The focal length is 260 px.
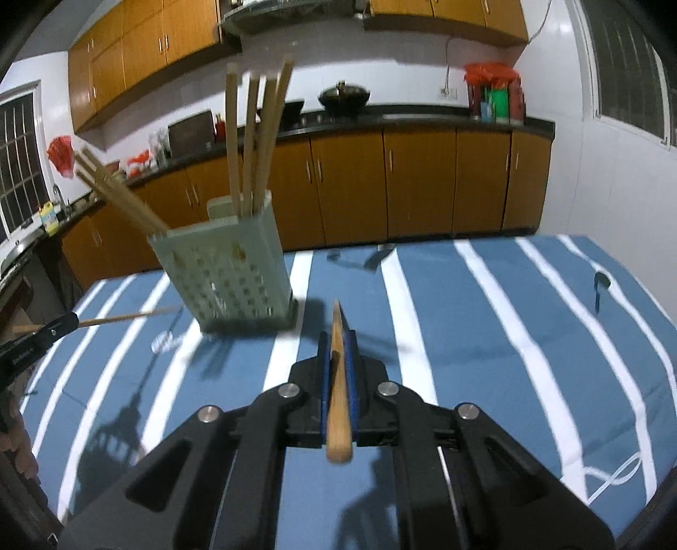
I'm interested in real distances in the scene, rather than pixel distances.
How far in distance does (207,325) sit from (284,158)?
1.199 metres

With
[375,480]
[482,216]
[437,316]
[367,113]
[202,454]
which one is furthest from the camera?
[367,113]

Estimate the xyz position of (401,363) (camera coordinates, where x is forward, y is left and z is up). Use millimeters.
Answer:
(238, -63, -86)

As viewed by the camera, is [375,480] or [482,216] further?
[482,216]

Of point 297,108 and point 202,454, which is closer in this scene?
point 202,454

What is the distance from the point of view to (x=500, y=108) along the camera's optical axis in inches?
50.14

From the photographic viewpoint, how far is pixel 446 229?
1512 mm

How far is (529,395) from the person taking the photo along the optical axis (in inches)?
6.87

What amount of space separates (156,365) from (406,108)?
77.51 inches

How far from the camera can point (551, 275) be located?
0.305m

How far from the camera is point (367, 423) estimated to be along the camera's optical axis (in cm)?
6.6

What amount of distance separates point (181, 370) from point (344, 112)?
60.33 inches

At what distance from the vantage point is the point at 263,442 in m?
0.053

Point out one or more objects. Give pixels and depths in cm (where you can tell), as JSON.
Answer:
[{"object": "window", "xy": [631, 64]}, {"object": "holder", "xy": [229, 271], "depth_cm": 23.9}]

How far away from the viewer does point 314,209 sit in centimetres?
144.7

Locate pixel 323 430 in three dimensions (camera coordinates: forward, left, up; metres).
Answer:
(0.064, 0.004, -0.043)

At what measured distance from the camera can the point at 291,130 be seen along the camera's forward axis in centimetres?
121.5

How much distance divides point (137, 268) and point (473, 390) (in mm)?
2231
